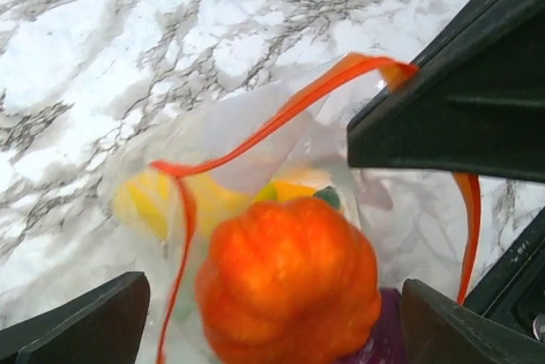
1. Give me the side offset to the orange pumpkin-shaped toy, measured from the fingertips.
6 mm to the right
2. How far forward must the end effector still travel before its fingertips come level with the orange pumpkin-shaped toy?
7 mm
